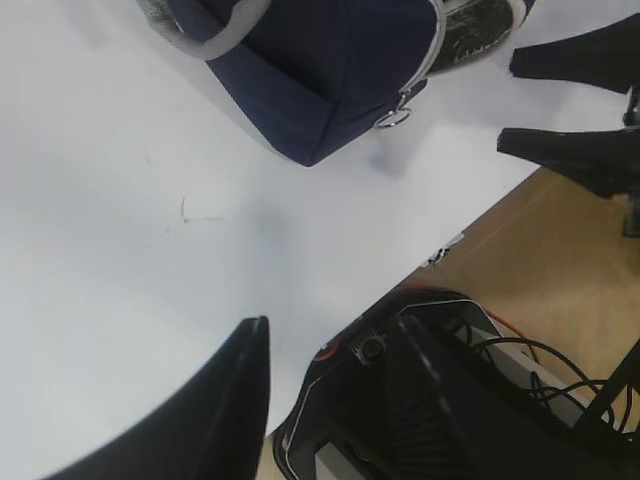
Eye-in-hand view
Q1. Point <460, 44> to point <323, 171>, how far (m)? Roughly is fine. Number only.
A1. 0.16

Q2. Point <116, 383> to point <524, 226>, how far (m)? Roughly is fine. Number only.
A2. 1.15

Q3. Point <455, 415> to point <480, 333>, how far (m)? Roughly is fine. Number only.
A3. 1.07

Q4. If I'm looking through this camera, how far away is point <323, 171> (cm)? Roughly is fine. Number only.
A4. 42

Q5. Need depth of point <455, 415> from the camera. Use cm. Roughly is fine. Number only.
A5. 8

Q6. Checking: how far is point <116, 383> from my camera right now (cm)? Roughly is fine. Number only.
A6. 38

